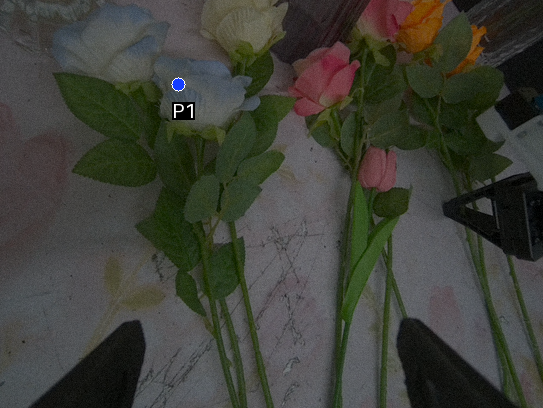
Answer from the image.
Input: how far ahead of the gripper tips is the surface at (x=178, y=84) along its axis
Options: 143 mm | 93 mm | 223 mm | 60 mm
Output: 143 mm
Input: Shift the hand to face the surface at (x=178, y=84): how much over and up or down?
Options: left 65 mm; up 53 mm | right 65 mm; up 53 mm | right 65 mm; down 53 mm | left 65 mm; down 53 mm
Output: left 65 mm; up 53 mm
